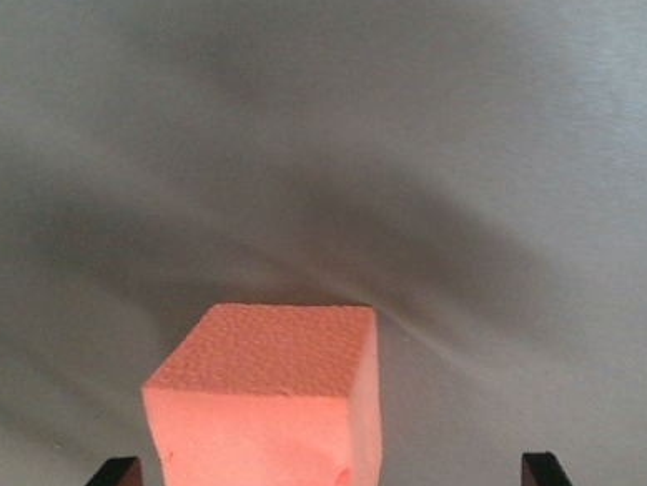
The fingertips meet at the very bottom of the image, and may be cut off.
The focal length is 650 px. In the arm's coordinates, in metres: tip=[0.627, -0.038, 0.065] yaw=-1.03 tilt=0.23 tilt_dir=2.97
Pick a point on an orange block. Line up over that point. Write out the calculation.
Orange block: at (268, 438)
Spot straight below the gripper: (334, 471)
Gap right in the picture ≈ -0.017 m
Gap up in the picture ≈ 0.008 m
Picture right, in the arm's axes = (cos(yaw), sin(yaw)) = (cos(-1.03), sin(-1.03)) = (0.515, -0.857)
Picture up, in the arm's axes = (-sin(yaw), cos(yaw)) = (0.857, 0.515)
Move = gap right × picture right + gap up × picture up = -0.017 × (0.515, -0.857) + 0.008 × (0.857, 0.515) = (-0.002, 0.019) m
Goal = tip + move = (0.627, -0.038) + (-0.002, 0.019) = (0.625, -0.019) m
Length of the move = √((-0.002)² + 0.019²) = 0.019 m
Lined up to begin with (within 0.02 m)? 0.019 < 0.02, so yes
